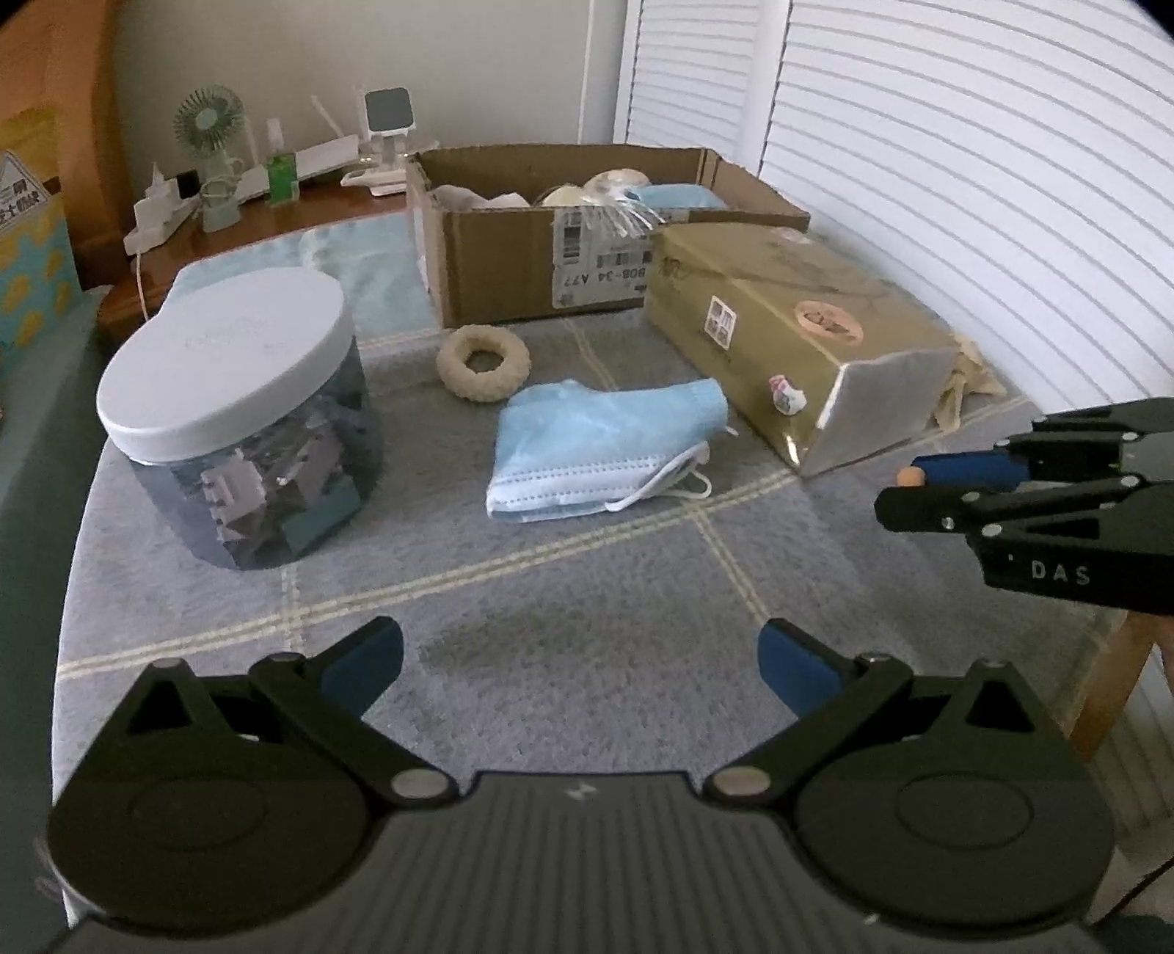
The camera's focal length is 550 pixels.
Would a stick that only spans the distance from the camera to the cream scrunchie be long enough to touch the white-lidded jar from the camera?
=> Yes
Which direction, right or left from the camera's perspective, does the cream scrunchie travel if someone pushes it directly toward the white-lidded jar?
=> Left
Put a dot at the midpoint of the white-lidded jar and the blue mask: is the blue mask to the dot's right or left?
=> Right
